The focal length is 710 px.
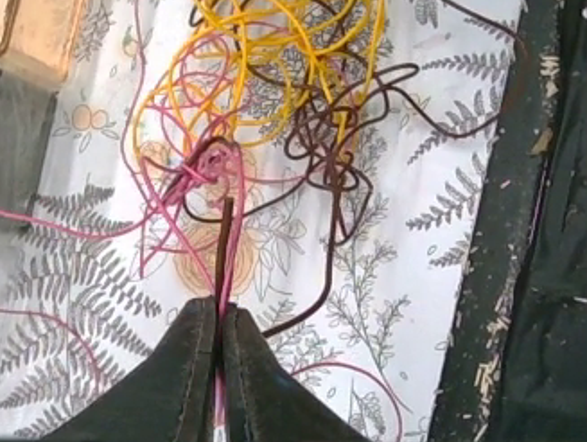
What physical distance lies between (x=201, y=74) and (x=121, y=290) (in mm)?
113

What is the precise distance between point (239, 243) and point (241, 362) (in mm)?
231

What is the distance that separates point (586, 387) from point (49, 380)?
0.25 meters

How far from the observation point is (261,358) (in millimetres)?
108

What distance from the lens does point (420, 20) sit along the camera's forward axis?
0.33 metres

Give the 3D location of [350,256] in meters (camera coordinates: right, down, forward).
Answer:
(0.026, 0.016, 0.329)

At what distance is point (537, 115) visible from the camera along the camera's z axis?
326 millimetres

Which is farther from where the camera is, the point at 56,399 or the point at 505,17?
the point at 56,399

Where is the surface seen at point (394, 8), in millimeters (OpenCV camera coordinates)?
(46, -98, 331)

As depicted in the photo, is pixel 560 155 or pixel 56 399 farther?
pixel 56 399

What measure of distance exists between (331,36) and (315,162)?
5.9 cm

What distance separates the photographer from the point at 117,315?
343mm

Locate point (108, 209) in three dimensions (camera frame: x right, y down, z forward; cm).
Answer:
(-9.3, -0.6, 34.6)

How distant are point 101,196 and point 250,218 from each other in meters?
0.08

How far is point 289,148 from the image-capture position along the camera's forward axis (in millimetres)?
335

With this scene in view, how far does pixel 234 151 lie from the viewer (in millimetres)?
337

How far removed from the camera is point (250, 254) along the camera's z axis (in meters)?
0.34

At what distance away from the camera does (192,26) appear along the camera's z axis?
1.130ft

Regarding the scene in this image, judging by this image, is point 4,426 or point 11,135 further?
point 4,426

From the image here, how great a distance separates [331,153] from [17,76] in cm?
14.6

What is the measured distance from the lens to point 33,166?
1.118 ft
